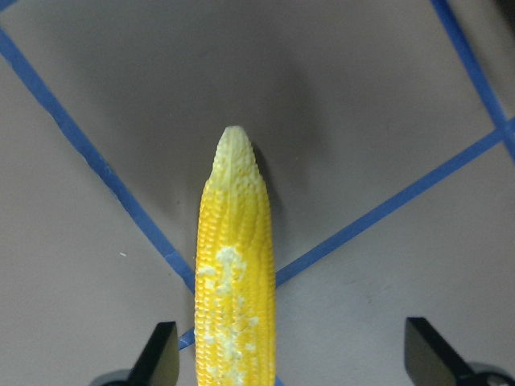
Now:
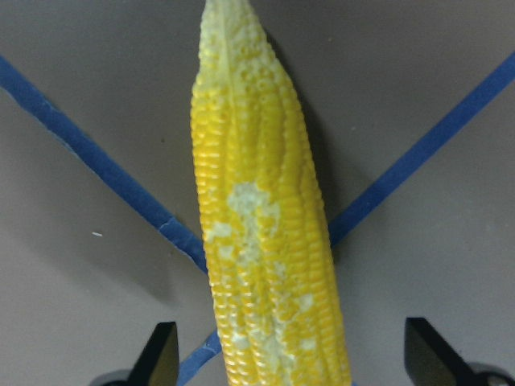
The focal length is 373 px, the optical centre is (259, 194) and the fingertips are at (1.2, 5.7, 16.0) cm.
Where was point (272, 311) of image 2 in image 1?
[232, 324]
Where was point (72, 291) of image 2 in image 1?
[99, 289]
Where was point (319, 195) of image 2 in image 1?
[271, 258]
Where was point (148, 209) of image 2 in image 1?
[160, 243]
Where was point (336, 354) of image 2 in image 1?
[267, 355]
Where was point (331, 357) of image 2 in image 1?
[263, 357]
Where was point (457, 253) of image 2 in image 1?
[360, 303]
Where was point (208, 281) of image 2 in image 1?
[193, 298]
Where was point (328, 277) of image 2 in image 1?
[269, 309]
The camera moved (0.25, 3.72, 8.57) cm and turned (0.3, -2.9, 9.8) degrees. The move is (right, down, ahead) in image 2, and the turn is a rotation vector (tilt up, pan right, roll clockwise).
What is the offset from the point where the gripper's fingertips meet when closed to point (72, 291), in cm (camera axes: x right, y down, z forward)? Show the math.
In image 1: (99, 289)
Lens distortion: small
With the camera's turn undone = (99, 289) rotated by (-0.3, 2.9, -9.8) degrees = (139, 313)
Parallax in x = 139 - 72 = 67 px
Pixels from centre = 139 - 259 = -120 px
Depth = (focal length * move right - pixels from centre * move ahead) / parallax = (373 * 0.25 - (-120) * 8.57) / 67 = (93.25 - (-1028.4)) / 67 = 1121.65 / 67 = 16.7 cm
Right of the camera = (x - centre x) * depth / focal length = (72 - 259) * 16.7 / 373 = -8.4 cm
Down from the camera = (y - centre y) * depth / focal length = (291 - 194) * 16.7 / 373 = 4.3 cm
Offset = (right, down, depth) - fingertips = (-8.4, 4.3, 16.7) - (1.2, 5.7, 16.0) = (-9.6, -1.4, 0.7) cm
Between the fingers? no
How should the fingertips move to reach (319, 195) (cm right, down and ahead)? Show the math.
In image 1: (271, 258)
Lens distortion: small
With the camera's turn undone = (271, 258) rotated by (-0.3, 2.9, -9.8) degrees = (301, 256)
Parallax in y = 256 - 195 = 61 px
Pixels from centre = 256 - 194 = 62 px
Depth = (focal length * move down - pixels from centre * move ahead) / parallax = (373 * 3.72 - 62 * 8.57) / 61 = (1387.56 - 531.34) / 61 = 856.22 / 61 = 14.0 cm
Right of the camera = (x - centre x) * depth / focal length = (319 - 259) * 14.0 / 373 = 2.3 cm
Down from the camera = (y - centre y) * depth / focal length = (195 - 194) * 14.0 / 373 = 0.0 cm
Offset = (right, down, depth) - fingertips = (2.3, 0.0, 14.0) - (1.2, 5.7, 16.0) = (1.1, -5.7, -2.0) cm
Between the fingers? no
